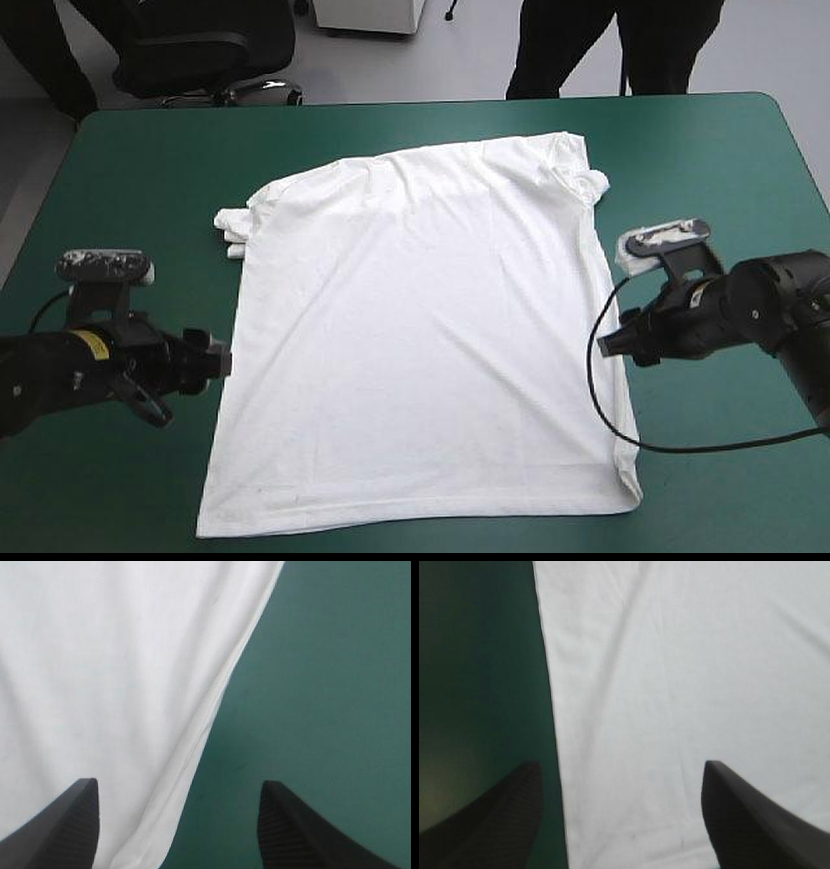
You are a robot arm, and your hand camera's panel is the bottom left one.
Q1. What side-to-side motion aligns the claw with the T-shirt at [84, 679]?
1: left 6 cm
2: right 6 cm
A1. 1

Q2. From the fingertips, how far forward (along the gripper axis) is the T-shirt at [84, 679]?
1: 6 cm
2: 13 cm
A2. 2

